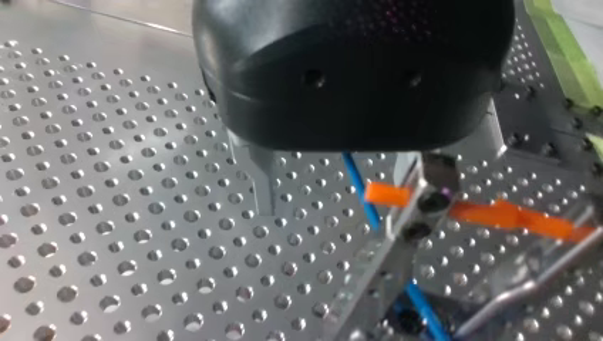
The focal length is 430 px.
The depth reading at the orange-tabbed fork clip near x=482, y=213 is seven centimetres.
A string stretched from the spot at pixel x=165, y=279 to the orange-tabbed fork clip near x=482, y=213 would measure nineteen centimetres.
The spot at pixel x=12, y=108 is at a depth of twenty-eight centimetres.
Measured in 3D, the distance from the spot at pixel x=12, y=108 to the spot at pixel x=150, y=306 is seventeen centimetres.
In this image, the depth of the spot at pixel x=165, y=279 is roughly twenty-two centimetres.
